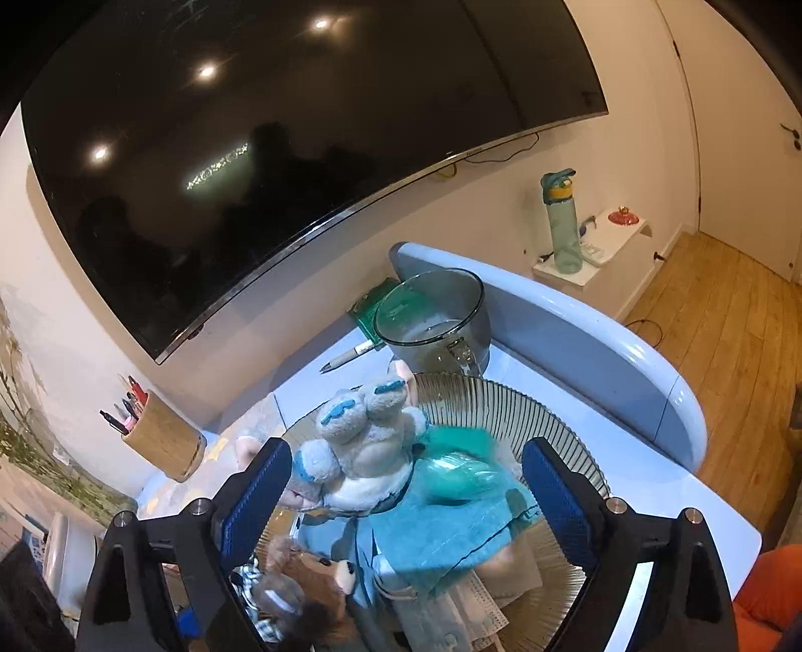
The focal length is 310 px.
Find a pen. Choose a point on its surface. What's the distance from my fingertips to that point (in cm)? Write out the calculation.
Where the fingertips would meet: pixel (406, 440), depth ~ 12.9 cm
Pen: pixel (351, 356), depth ~ 40.2 cm
Forward = object depth - fingertip depth = 40.2 - 12.9 = 27.3 cm
Right of the fingertips ~ -7.0 cm
Down from the fingertips ~ -3.5 cm
Straight-line distance = sqrt(forward**2 + right**2 + down**2) = sqrt(27.3**2 + (-7.0)**2 + (-3.5)**2) = 28.4 cm
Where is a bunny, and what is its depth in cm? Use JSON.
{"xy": [361, 452], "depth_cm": 16.9}
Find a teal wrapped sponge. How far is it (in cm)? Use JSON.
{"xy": [456, 472], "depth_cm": 16.5}
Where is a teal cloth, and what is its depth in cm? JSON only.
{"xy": [441, 532], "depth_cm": 14.5}
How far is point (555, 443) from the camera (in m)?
0.16
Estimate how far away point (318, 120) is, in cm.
25.6
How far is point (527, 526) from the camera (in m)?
0.14
